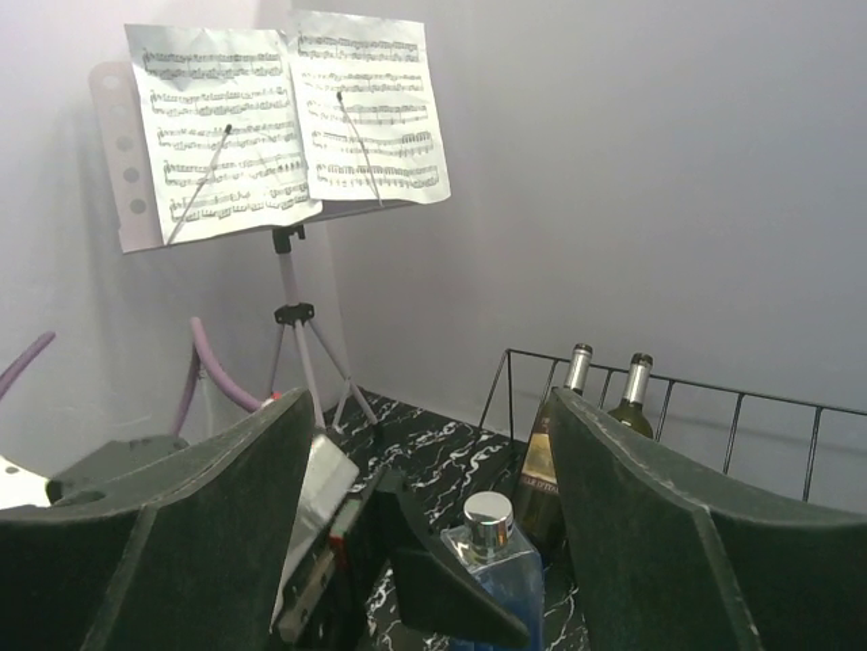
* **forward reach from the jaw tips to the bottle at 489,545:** 4 cm
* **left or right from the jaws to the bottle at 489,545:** Right
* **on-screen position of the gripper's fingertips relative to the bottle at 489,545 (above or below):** Above
